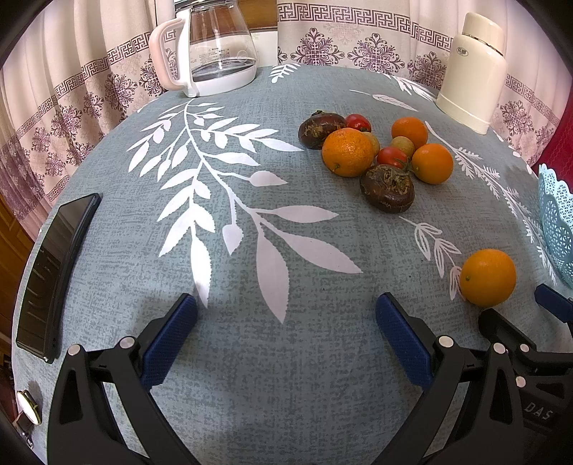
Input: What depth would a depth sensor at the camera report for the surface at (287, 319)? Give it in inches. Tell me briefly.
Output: Roughly 4.1 in from the viewpoint.
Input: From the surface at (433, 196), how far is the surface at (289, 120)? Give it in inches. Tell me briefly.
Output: Estimated: 6.6 in.
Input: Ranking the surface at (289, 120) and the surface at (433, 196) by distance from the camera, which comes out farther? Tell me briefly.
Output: The surface at (289, 120), I'd say.
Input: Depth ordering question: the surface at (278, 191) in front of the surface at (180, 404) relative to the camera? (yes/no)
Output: no
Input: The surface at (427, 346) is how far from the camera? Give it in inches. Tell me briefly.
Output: I'd say 2.4 in.
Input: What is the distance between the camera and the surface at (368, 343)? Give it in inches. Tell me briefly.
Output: Depth: 3.7 in.
